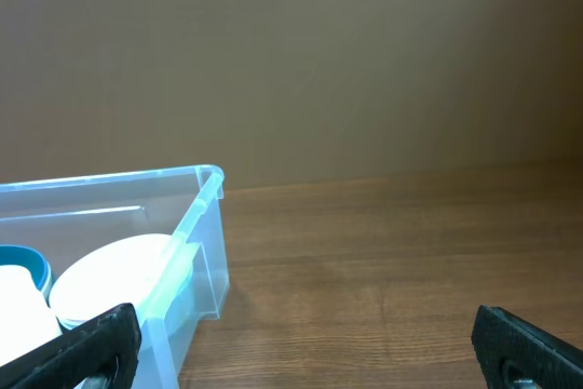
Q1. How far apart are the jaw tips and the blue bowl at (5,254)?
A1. 43.2 centimetres.

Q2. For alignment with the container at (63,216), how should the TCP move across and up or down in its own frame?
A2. Left: 28.5 centimetres, down: 11.4 centimetres.

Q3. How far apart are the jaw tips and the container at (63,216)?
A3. 40.8 centimetres.

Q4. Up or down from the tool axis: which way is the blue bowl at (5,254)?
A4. Down.

